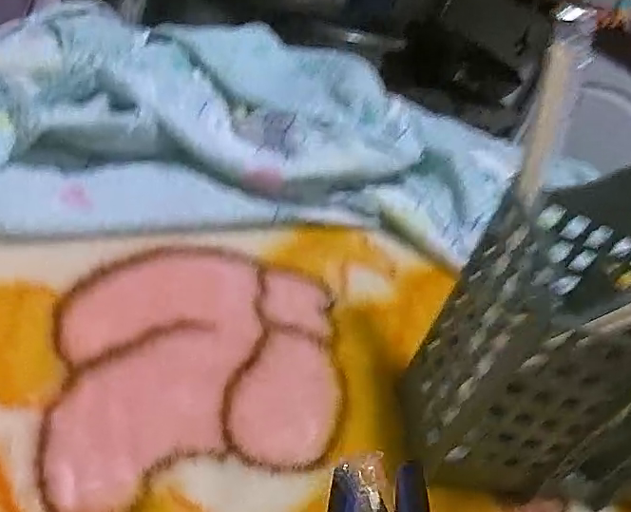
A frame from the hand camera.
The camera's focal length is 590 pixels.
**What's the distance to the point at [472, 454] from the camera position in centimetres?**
Along the camera's viewing axis, the point at [472, 454] is 22.9cm out.

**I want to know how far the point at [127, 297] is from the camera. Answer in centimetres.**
The photo places the point at [127, 297] at a depth of 27.3cm.

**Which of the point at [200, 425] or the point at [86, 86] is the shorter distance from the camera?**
Between the point at [200, 425] and the point at [86, 86], the one more in the foreground is the point at [200, 425].

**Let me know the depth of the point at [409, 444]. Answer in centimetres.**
Along the camera's viewing axis, the point at [409, 444] is 25.8cm out.

